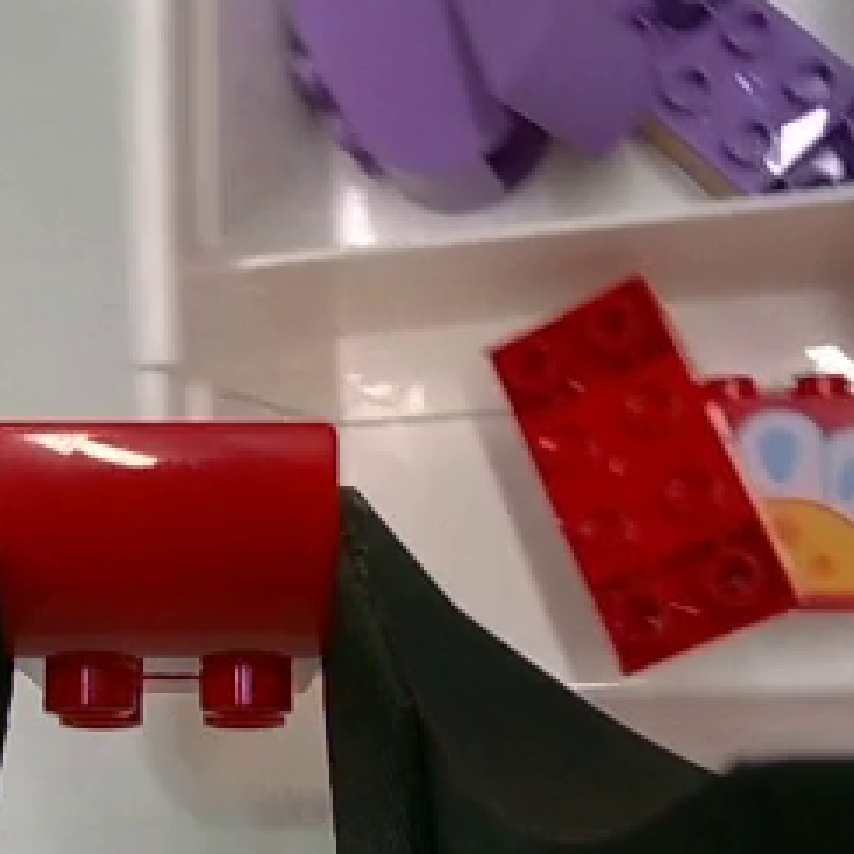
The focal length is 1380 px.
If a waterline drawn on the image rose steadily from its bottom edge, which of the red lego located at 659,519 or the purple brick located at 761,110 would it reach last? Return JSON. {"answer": "the purple brick"}
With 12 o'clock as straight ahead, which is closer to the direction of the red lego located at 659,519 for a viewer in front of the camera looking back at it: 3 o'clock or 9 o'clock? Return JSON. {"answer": "9 o'clock"}
